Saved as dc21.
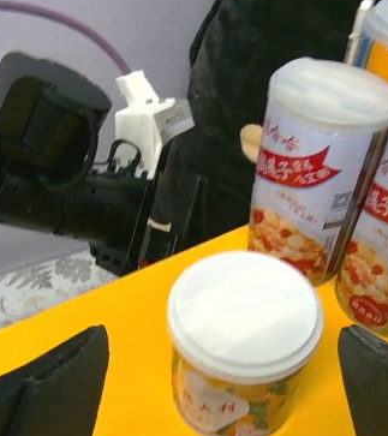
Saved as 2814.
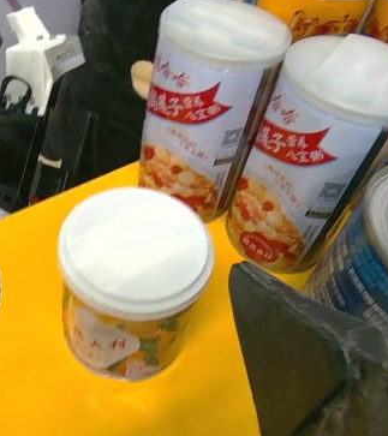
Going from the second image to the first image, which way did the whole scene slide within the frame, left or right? right
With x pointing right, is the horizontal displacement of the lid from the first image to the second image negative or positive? negative
